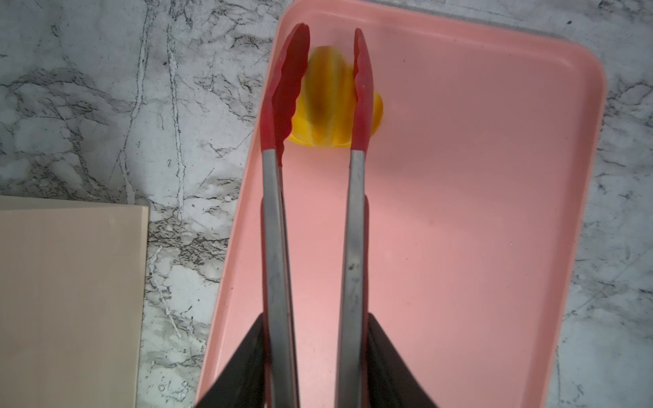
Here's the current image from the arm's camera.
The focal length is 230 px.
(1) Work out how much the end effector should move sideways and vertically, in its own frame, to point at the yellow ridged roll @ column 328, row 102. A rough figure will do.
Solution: 10 mm to the right, 71 mm up
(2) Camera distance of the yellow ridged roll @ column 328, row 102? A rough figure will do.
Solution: 158 mm
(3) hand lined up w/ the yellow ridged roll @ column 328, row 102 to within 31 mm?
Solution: no
